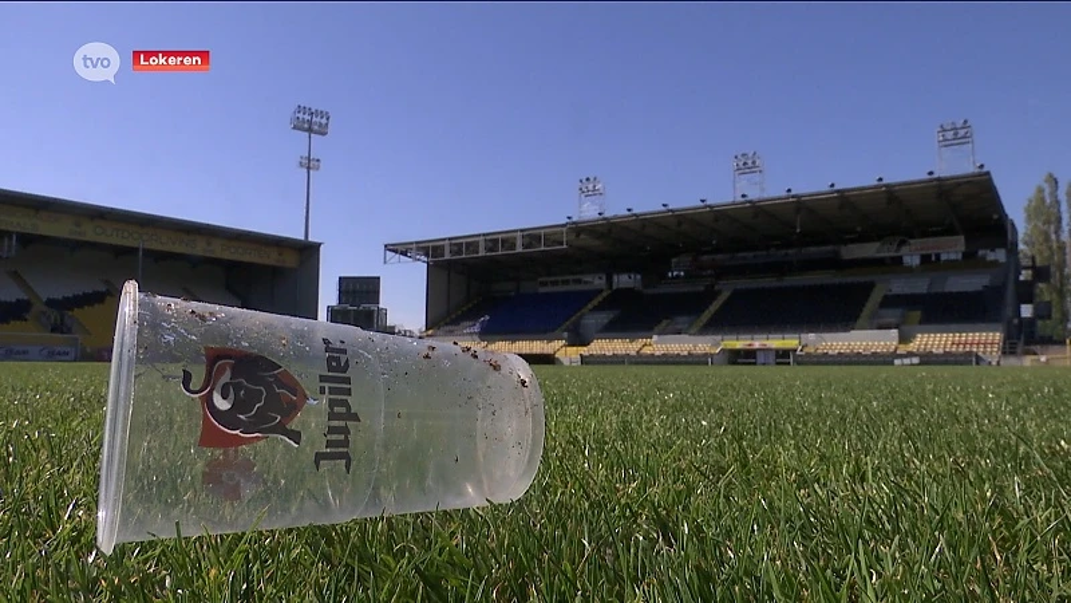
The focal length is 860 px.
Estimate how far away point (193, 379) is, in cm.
23.2
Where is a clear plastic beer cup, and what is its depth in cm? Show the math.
Location: (301, 422)
Opposite edges: (109, 422), (542, 426)
Size in pixels = sqrt((542 - 109)**2 + (426 - 422)**2) = 433 px
Real size ~ 11.8 cm
Distance = focal length * real size / size in pixels = 860 * 11.8 / 433 = 23.4 cm
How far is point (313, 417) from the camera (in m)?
0.24
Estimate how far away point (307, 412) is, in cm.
23.5
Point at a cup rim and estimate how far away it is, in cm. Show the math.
Location: (118, 417)
Opposite edges: (105, 554), (131, 280)
Size in pixels = sqrt((131 - 105)**2 + (554 - 280)**2) = 275 px
Real size ~ 7.4 cm
Distance = focal length * real size / size in pixels = 860 * 7.4 / 275 = 23.1 cm
